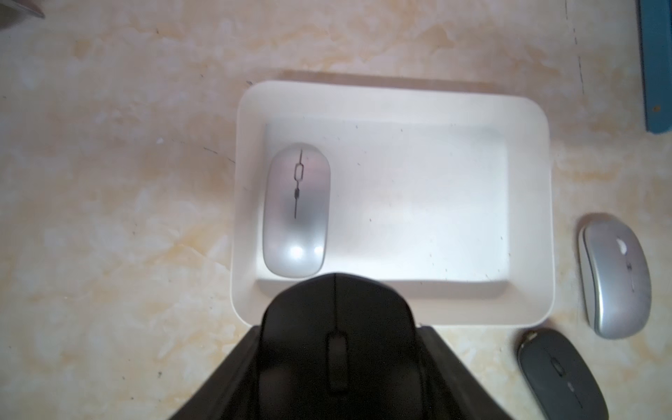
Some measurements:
What's the depth to the storage box at pixel column 531, row 204? Roughly is fine. -> The camera is 22 centimetres from the storage box at pixel column 531, row 204.
Distance of the surface at column 250, row 229 from the lens? Roughly is fine. -> Maybe 21 centimetres.
Can you tell how far the surface at column 412, row 66 is from the camera? Roughly is fine. -> 25 centimetres or so.
How far is the silver mouse at pixel column 296, row 211 from me, looking through this camera? Roughly is fine. -> About 20 centimetres.
Depth check: is the surface at column 253, row 265 in front of the surface at column 469, row 67 from the camera's point of view? (Y/N) -> Y
camera to the surface at column 79, row 269 distance pls
Roughly is fine. -> It's roughly 21 centimetres from the lens.
which of the surface at column 347, row 307 and the surface at column 507, row 154 does the camera see from farther away -> The surface at column 507, row 154 lies farther out.
